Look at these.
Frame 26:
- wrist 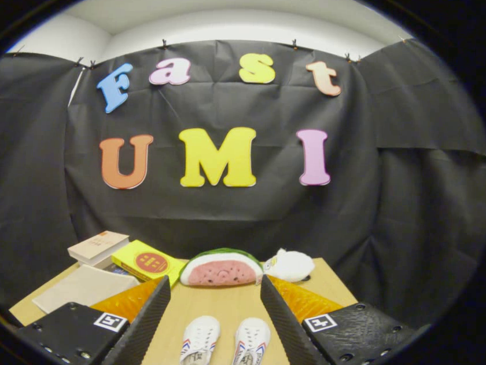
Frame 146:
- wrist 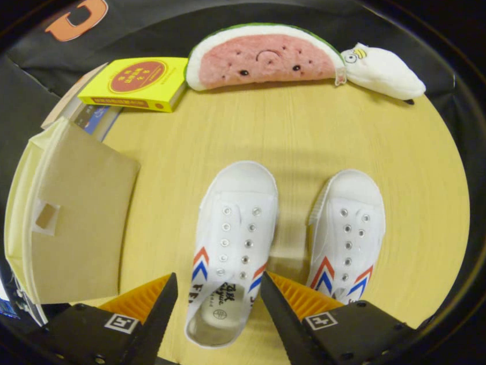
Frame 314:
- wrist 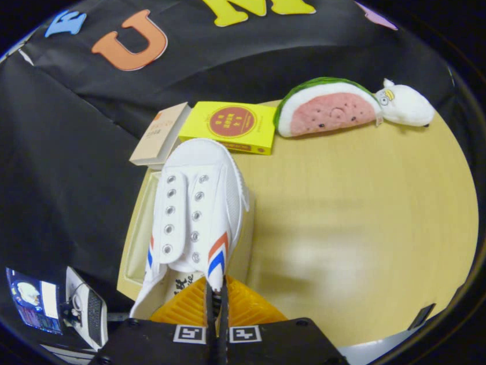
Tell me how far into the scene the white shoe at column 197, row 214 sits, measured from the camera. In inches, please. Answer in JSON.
{"value_in": 5.5}
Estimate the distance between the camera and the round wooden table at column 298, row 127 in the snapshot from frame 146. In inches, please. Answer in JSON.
{"value_in": 10.6}
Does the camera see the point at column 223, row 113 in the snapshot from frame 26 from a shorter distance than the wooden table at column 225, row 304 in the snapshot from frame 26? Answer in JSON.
{"value": false}
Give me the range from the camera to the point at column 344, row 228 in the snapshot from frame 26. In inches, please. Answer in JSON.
{"value_in": 34.0}
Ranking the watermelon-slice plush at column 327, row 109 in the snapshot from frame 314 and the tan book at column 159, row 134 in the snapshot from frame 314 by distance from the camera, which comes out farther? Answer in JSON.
{"value": "tan book"}
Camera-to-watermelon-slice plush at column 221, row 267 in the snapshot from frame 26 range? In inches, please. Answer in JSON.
{"value_in": 21.9}
